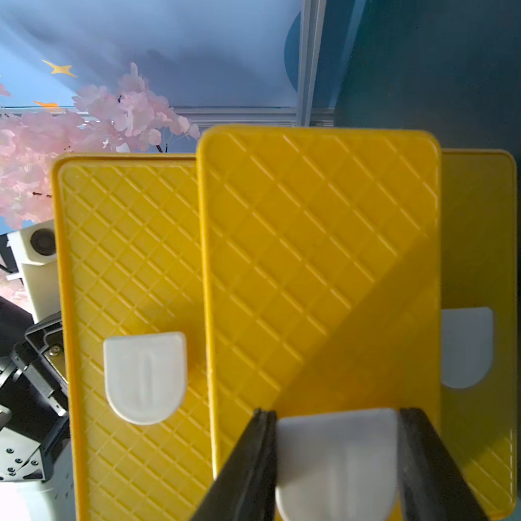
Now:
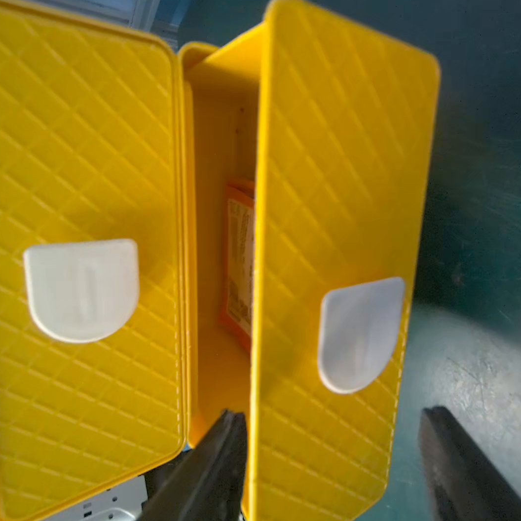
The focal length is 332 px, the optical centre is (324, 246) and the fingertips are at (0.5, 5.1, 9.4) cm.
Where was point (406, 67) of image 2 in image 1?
[382, 154]
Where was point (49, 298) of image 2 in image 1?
[118, 382]
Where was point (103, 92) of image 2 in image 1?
[165, 207]
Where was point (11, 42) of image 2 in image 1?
[106, 183]
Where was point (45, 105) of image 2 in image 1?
[126, 225]
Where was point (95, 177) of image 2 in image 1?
[160, 278]
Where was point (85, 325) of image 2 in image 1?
[143, 409]
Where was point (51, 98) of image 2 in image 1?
[130, 219]
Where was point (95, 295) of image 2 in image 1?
[151, 382]
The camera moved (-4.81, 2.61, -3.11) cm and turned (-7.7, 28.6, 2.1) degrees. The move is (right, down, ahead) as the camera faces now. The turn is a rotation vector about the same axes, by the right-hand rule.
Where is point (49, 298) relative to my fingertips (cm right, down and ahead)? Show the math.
In image 1: (118, 382)
Lens distortion: small
Corrected for the turn = (118, 382) rotated by (7.7, -28.6, -2.1) degrees = (-214, 419)
Disparity in x = -214 - 49 = -263 px
Pixels from centre = -214 - 324 = -538 px
Depth = (focal length * move right - pixels from centre * move ahead) / disparity = (332 * (-4.81) - (-538) * (-3.11)) / (-263) = (-1596.92 - 1673.18) / (-263) = -3270.1 / (-263) = 12.4 cm
Right of the camera = (x - centre x) * depth / focal length = (49 - 324) * 12.4 / 332 = -10.3 cm
Down from the camera = (y - centre y) * depth / focal length = (298 - 246) * 12.4 / 332 = 1.9 cm
From the fingertips = (right, down, depth) - fingertips = (-10.3, 1.9, 12.4) - (0.5, 5.1, 9.4) = (-10.8, -3.2, 3.0) cm
Between the fingers? no
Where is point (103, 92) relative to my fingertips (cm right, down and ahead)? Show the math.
In image 1: (165, 207)
Lens distortion: small
Corrected for the turn = (165, 207) rotated by (7.7, -28.6, -2.1) degrees = (-153, 138)
Disparity in x = -153 - 103 = -256 px
Pixels from centre = -153 - 324 = -477 px
Depth = (focal length * move right - pixels from centre * move ahead) / disparity = (332 * (-4.81) - (-477) * (-3.11)) / (-256) = (-1596.92 - 1483.47) / (-256) = -3080.39 / (-256) = 12.0 cm
Right of the camera ≈ -8.0 cm
Down from the camera ≈ -5.2 cm
From the fingertips = (right, down, depth) - fingertips = (-8.0, -5.2, 12.0) - (0.5, 5.1, 9.4) = (-8.5, -10.3, 2.6) cm
Between the fingers? no
